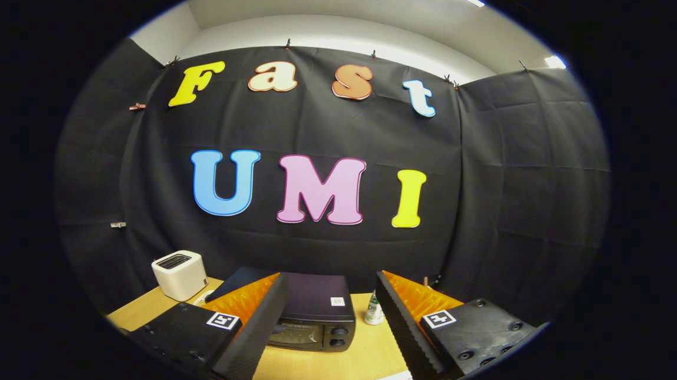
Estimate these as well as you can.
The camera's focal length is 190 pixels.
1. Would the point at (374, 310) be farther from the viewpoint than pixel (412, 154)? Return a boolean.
False
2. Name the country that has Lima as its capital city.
Lima is the capital of Peru.
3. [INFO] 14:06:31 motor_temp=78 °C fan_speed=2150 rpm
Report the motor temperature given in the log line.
78 °C
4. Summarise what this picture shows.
A fisheye view shows a two-fingered gripper facing a wooden table with a dark oven and a white appliance, in front of a black curtain with colourful letters spelling "Fast UMI".
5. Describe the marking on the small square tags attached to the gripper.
The tags have a black-and-white square marker pattern on them.
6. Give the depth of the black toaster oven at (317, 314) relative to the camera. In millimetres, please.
323 mm.
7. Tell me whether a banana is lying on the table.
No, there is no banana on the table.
